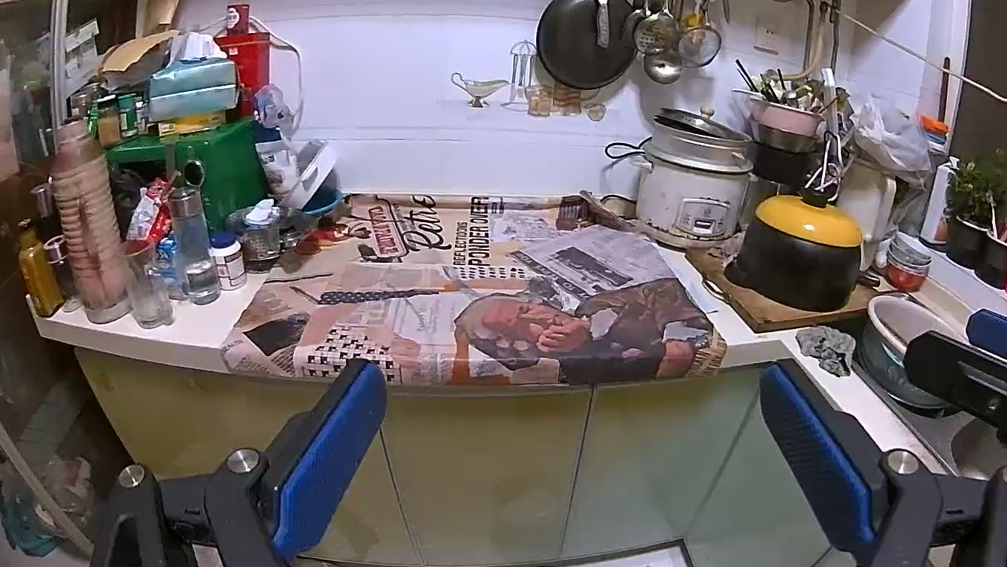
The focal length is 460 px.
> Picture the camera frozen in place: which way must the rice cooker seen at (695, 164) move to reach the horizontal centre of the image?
Left.
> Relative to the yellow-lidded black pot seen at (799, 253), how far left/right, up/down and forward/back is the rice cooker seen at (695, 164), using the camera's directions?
0.148 metres left, then 0.172 metres up, then 0.163 metres forward.
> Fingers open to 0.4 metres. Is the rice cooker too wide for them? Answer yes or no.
No.
